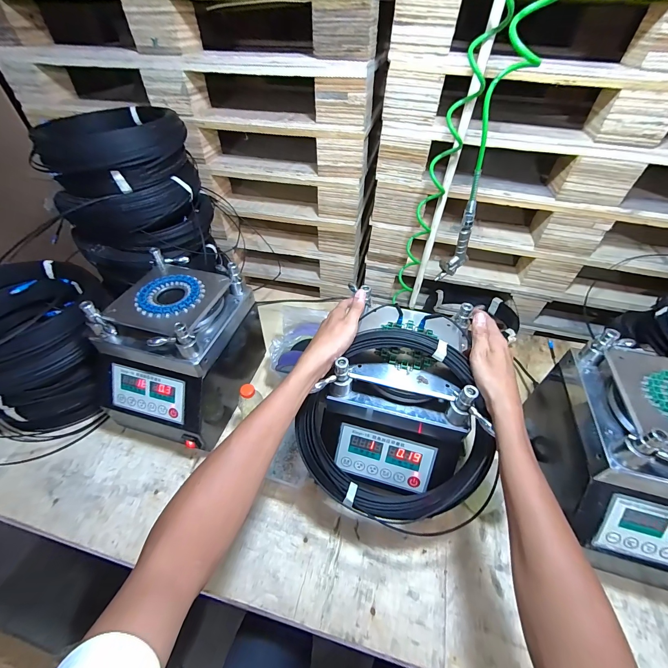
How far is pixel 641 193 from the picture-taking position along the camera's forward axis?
0.832 m

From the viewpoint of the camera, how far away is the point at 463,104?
614mm

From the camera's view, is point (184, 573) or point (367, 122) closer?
point (184, 573)

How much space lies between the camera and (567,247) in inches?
31.51

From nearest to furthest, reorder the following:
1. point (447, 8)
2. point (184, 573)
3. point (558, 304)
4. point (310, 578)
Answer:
point (184, 573) < point (310, 578) < point (447, 8) < point (558, 304)

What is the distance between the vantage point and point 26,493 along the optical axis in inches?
22.62

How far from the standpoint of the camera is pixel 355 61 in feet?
2.204

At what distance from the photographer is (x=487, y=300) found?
0.984 m

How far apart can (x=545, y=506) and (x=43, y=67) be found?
5.013ft

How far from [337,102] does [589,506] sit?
0.934 m

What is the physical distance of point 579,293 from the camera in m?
0.876

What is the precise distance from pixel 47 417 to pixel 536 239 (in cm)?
123.3

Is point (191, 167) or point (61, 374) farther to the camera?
point (191, 167)

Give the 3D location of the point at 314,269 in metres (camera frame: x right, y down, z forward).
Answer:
(-0.079, -0.259, 1.231)

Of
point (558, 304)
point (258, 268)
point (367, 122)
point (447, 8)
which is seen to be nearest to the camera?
point (447, 8)

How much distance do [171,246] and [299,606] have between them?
0.798 meters

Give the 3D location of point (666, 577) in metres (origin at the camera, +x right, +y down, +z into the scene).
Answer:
(0.527, 0.386, 0.487)

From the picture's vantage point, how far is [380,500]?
48.2 centimetres

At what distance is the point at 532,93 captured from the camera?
2.974ft

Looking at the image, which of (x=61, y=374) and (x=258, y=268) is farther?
(x=258, y=268)

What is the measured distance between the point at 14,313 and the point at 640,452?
3.876 ft

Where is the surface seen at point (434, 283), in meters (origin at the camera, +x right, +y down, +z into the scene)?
(0.333, -0.167, 1.018)

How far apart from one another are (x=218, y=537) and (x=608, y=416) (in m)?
0.550
